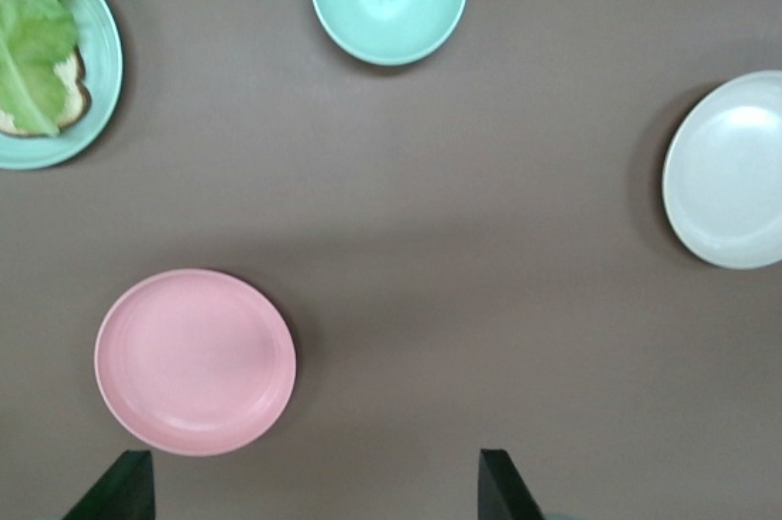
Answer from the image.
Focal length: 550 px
Identify the direction, left or right, in which the pink plate @ <195, 350> must move to be horizontally centred in the picture. Format: JSON Answer: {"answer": "right"}
Is the pink plate @ <195, 350> too wide for the robot's fingers, which open to 12 centimeters? Format: JSON Answer: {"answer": true}
